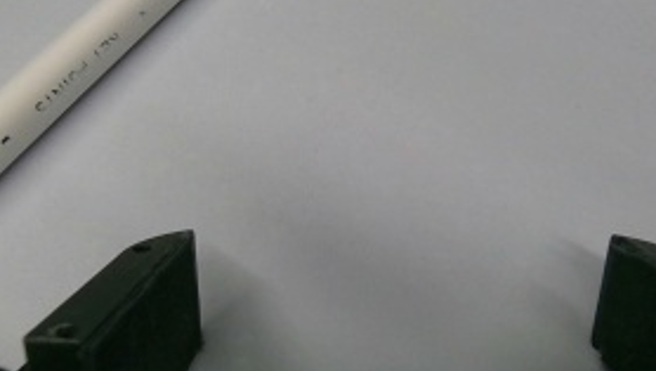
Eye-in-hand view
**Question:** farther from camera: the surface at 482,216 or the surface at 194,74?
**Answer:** the surface at 194,74

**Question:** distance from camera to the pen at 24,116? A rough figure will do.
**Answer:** around 12 centimetres

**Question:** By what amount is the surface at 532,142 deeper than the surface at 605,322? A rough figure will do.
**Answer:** around 4 centimetres

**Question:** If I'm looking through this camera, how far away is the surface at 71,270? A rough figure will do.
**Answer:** around 11 centimetres

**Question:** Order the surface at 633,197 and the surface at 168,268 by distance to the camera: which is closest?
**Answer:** the surface at 168,268

